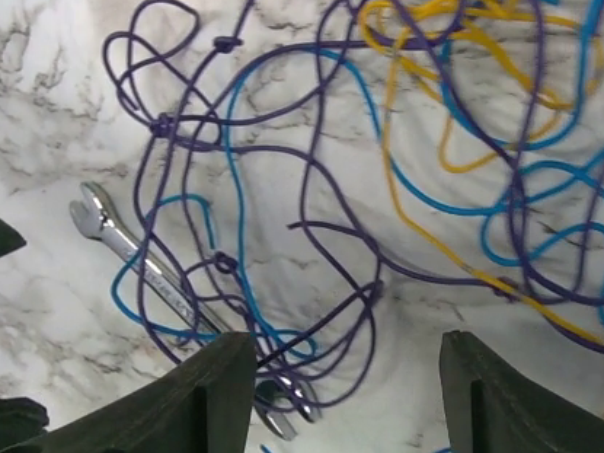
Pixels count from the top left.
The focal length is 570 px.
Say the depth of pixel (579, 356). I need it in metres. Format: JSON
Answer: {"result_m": 0.148}
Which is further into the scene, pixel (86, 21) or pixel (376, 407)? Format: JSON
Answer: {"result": "pixel (86, 21)"}
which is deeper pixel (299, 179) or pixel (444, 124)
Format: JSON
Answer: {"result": "pixel (299, 179)"}
